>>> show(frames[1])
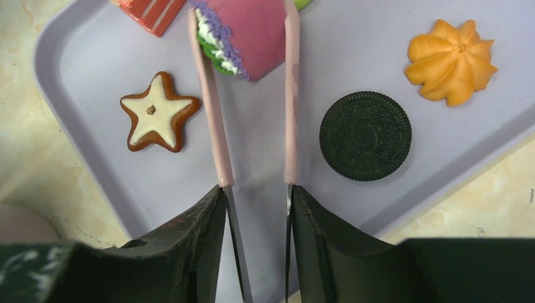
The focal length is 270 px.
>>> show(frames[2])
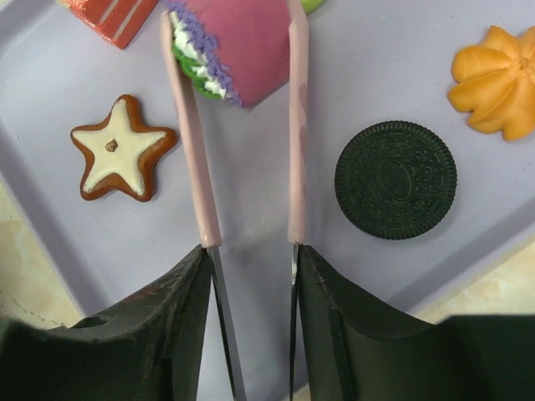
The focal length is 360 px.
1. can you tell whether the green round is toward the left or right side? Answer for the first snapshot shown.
Right.
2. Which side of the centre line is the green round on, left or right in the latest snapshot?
Right.
